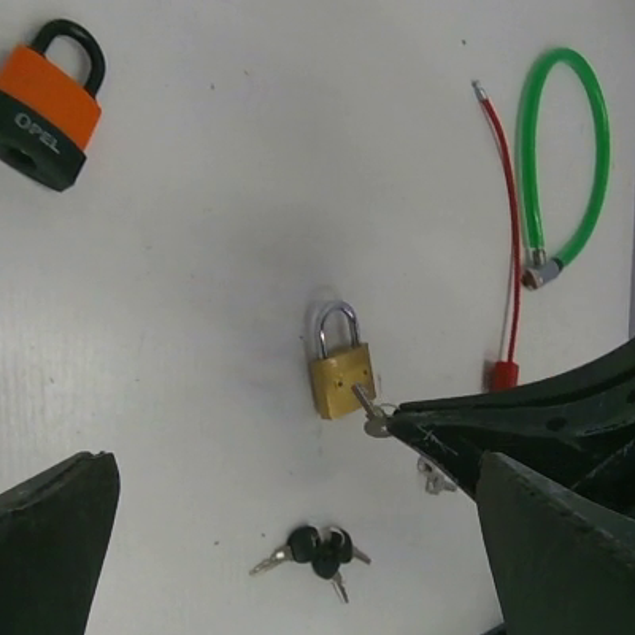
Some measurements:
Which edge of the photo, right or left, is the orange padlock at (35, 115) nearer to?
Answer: left
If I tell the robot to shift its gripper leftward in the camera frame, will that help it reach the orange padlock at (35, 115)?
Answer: yes
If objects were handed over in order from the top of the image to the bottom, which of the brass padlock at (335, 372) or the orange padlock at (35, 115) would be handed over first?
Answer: the orange padlock
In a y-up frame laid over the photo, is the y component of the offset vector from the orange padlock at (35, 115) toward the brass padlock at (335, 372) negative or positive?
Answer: negative
